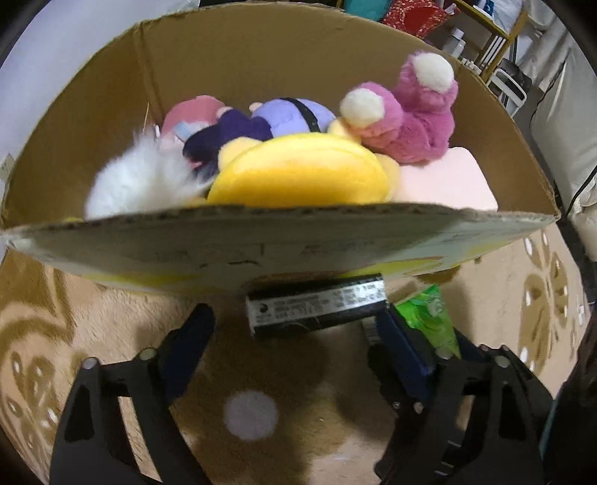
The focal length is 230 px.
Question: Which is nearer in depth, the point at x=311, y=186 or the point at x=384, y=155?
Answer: point at x=311, y=186

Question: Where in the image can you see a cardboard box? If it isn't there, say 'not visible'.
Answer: x=261, y=56

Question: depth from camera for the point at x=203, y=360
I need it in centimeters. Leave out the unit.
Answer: 11.1

